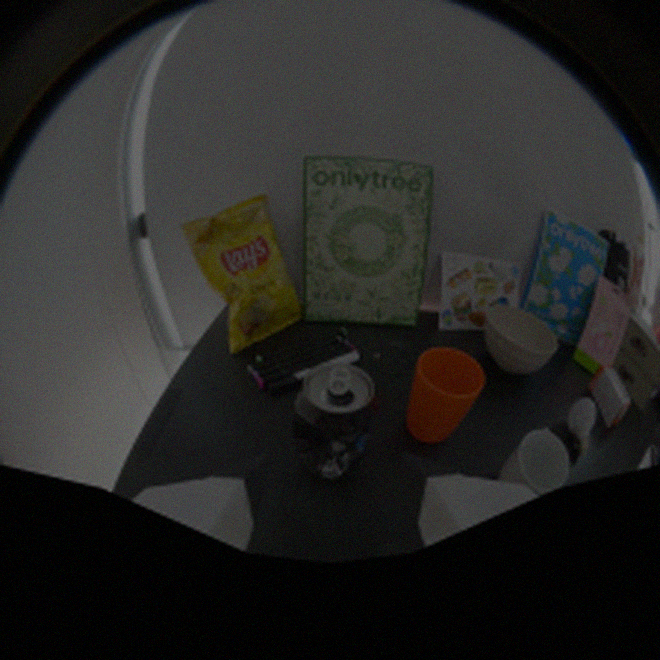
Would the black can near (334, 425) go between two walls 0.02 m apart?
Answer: No
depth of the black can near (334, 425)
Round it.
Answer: About 0.18 m
